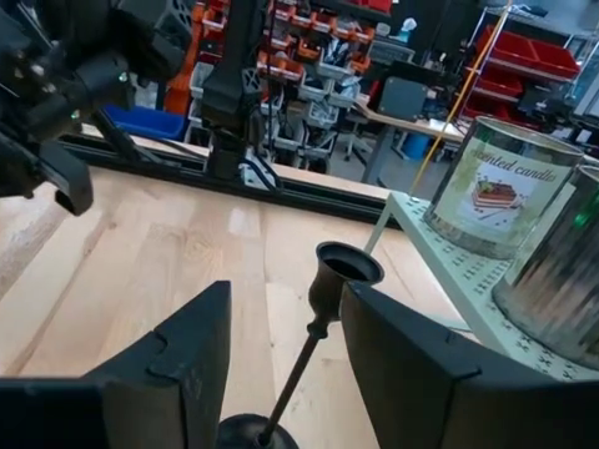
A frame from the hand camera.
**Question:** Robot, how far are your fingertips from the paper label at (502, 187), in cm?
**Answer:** 24.3 centimetres

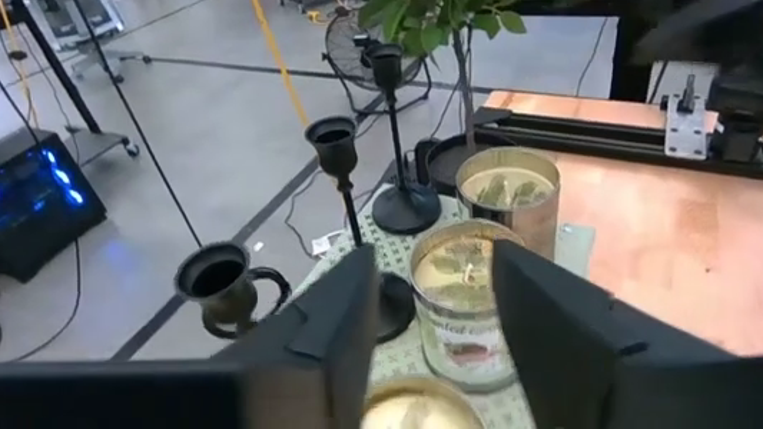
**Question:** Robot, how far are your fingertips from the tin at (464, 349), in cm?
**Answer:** 19.0 centimetres

